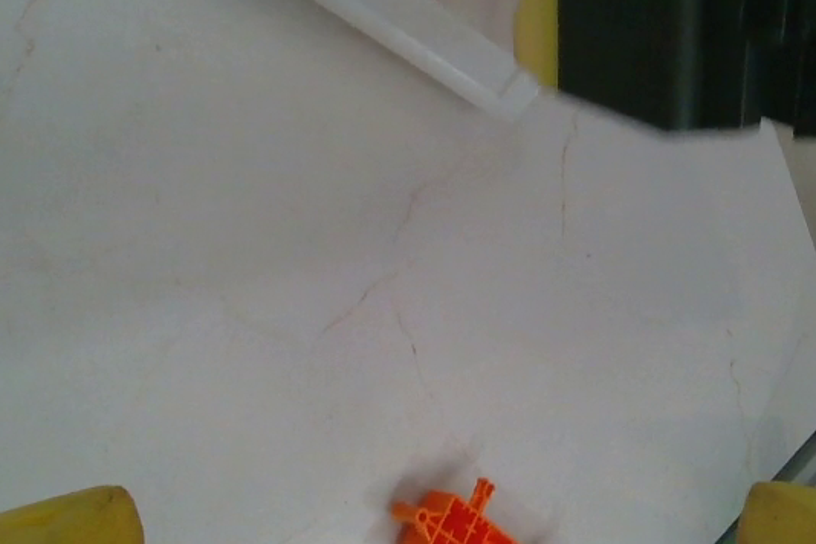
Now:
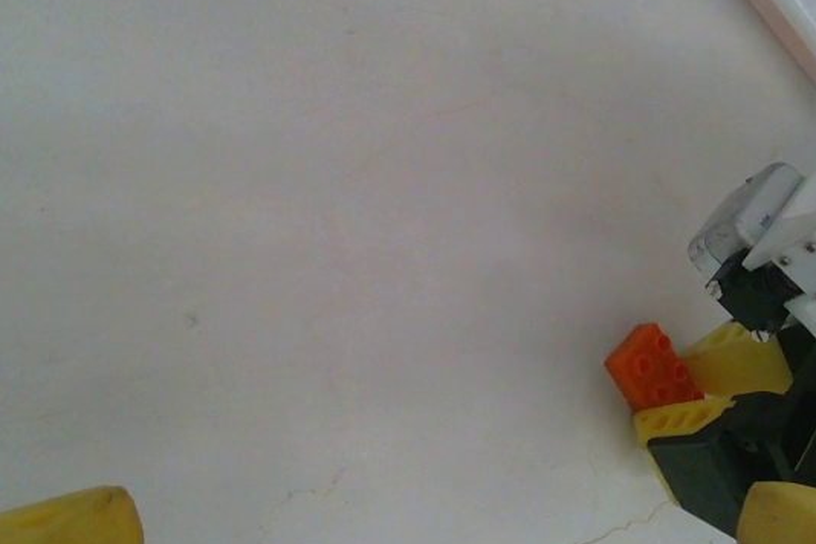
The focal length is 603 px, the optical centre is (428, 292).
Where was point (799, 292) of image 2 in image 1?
moved
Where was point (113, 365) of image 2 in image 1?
out of view
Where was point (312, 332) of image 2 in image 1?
out of view
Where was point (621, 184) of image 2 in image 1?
[174, 349]
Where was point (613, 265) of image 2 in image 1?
[184, 466]
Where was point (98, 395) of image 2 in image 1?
out of view
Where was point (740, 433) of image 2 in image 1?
moved
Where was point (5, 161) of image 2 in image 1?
out of view
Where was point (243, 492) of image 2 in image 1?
out of view
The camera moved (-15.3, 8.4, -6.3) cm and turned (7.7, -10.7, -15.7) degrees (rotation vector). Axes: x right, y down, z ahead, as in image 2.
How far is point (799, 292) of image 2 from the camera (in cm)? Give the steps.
Match in image 1: it moved, so can't triangulate
Depth ≈ 17.4 cm
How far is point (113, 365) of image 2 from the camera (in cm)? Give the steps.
Match in image 1: out of view, so can't triangulate
Depth ≈ 18.5 cm
